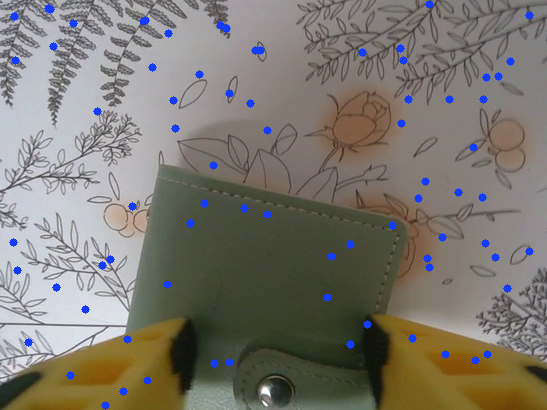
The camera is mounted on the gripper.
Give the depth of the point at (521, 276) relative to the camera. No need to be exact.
about 10cm
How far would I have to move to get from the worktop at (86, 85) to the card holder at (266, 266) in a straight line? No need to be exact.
about 9cm
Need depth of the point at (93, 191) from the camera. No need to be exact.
about 12cm
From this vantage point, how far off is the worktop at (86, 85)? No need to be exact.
about 11cm
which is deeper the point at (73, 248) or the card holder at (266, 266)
the point at (73, 248)
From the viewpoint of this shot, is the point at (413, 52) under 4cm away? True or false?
false
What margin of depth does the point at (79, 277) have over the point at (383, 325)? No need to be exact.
about 4cm
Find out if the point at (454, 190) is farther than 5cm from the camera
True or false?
true
